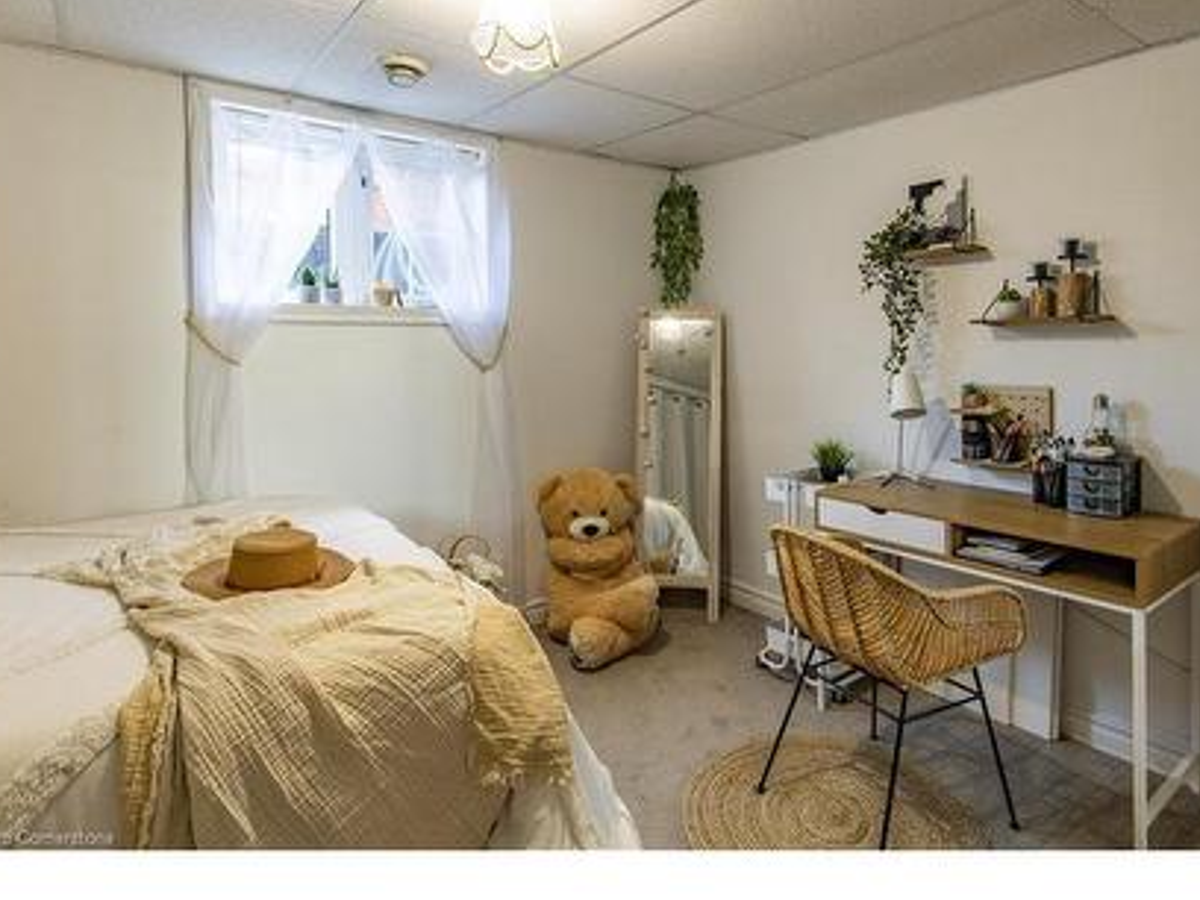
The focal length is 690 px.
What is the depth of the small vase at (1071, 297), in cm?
219.3
